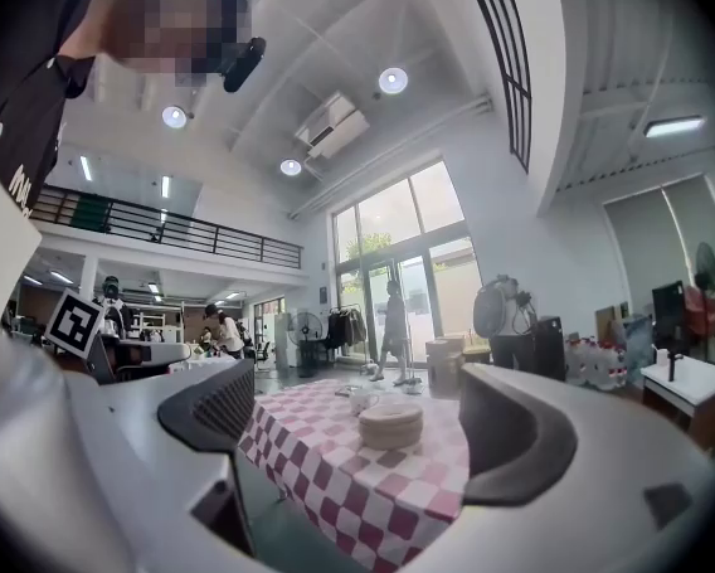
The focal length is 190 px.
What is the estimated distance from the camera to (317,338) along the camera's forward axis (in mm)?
4878

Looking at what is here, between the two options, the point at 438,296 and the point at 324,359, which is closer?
the point at 438,296

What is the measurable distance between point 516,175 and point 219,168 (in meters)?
7.043

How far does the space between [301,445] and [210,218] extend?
553.1 centimetres

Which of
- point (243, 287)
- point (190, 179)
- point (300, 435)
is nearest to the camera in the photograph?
point (300, 435)

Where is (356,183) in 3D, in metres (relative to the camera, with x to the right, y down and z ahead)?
(-0.003, -2.735, 4.623)

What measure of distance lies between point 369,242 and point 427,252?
1549 millimetres

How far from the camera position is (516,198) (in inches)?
95.95

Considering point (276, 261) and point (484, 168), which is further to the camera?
point (276, 261)

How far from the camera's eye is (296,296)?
6.049m

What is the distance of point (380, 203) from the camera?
179.96 inches

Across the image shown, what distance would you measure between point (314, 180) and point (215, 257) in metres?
3.835

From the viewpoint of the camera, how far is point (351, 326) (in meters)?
4.128

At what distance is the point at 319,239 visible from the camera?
5550 mm

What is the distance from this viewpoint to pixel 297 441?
56.8 cm

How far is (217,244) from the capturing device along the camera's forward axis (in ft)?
13.428

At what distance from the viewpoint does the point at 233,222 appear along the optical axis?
4.476 metres

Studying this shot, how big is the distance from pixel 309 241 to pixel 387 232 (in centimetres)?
271.5

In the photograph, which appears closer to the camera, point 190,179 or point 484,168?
point 484,168

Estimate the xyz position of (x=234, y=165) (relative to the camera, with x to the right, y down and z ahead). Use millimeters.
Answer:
(-3620, -3542, 4363)

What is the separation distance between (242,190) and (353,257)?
386.4 cm

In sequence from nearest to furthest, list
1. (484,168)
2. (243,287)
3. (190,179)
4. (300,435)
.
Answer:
(300,435) → (484,168) → (190,179) → (243,287)

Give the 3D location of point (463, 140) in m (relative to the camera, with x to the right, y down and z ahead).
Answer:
(2.207, -2.941, 2.975)
